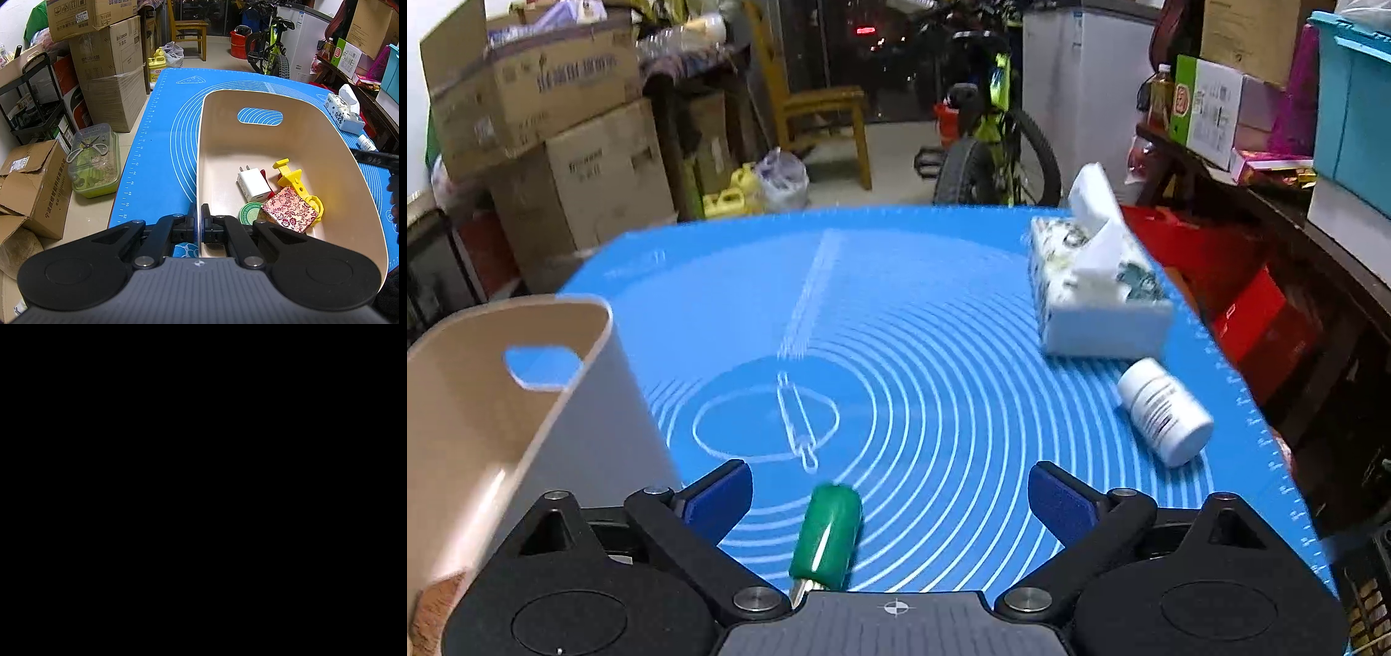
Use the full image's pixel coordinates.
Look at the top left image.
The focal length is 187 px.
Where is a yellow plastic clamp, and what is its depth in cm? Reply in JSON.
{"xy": [293, 181], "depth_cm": 26.3}
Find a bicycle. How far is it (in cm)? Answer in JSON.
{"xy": [271, 50], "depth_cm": 93.1}
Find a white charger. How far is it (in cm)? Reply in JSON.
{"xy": [253, 184], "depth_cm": 26.7}
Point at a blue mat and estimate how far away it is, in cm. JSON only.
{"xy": [162, 140], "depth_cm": 35.5}
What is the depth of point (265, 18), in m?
1.06
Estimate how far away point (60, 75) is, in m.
0.64
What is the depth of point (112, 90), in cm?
81.5
